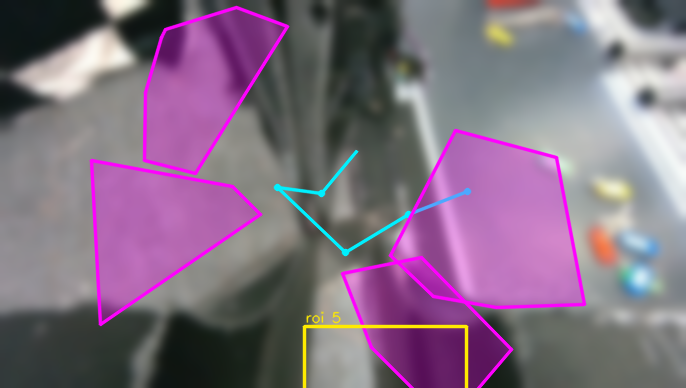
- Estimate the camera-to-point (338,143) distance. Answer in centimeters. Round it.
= 17
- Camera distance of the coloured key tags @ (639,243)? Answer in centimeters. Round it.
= 46
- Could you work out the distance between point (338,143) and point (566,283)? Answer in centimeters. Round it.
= 41
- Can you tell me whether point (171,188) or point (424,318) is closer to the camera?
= point (424,318)
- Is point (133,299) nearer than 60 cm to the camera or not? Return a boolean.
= True
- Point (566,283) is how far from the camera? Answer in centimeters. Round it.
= 44
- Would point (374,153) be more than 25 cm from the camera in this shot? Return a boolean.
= True
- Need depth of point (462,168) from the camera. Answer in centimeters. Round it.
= 51
